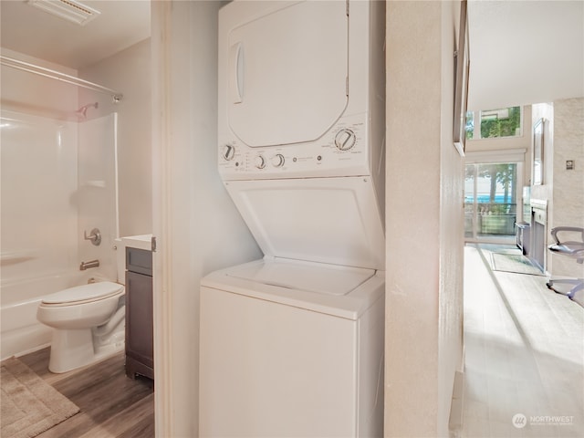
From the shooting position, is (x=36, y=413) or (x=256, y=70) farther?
(x=36, y=413)

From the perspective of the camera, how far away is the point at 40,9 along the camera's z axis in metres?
2.15

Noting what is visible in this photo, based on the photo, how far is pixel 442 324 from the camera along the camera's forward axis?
3.11 feet

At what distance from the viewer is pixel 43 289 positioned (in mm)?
2932

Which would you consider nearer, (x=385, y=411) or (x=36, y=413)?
(x=385, y=411)

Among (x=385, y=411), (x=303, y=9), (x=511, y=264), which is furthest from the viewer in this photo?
(x=511, y=264)

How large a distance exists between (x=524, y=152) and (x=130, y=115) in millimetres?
7985

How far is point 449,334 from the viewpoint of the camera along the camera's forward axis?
1284 mm

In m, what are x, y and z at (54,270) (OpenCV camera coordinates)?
(-2.31, 0.50, 3.06)

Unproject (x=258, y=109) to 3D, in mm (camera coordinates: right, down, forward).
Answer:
(-126, -416, 1193)

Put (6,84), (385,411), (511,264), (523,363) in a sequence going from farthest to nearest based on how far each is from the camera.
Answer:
(511,264), (6,84), (523,363), (385,411)

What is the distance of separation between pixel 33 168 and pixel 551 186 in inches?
257

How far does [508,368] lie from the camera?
2166mm

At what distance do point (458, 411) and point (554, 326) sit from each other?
1860 mm

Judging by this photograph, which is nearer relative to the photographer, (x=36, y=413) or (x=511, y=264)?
(x=36, y=413)

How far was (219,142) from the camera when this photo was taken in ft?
4.33

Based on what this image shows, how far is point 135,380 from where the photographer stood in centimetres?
206

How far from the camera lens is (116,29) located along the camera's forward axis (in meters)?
2.44

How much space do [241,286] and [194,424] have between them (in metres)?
0.72

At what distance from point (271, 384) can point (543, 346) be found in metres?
2.50

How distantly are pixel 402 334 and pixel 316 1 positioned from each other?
42.7 inches

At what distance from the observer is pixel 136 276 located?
6.59 ft

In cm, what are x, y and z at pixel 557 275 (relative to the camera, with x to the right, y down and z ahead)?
(381, 81, 453)
